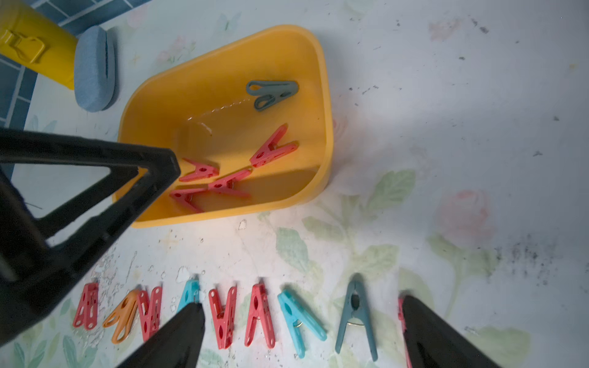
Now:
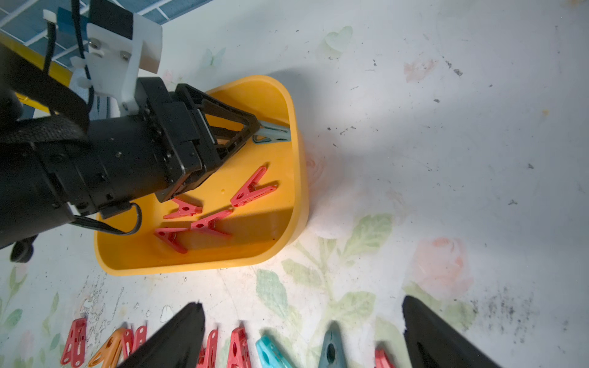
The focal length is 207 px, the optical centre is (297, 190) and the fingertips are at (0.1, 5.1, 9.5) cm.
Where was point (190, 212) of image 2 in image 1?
[208, 173]
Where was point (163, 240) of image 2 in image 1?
[179, 202]
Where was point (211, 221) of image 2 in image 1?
[229, 181]
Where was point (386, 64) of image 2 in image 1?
[410, 23]
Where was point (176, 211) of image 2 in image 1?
[193, 173]
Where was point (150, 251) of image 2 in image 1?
[164, 211]
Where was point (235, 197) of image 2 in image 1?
[254, 157]
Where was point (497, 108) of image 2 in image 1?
[524, 64]
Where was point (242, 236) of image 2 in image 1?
[262, 195]
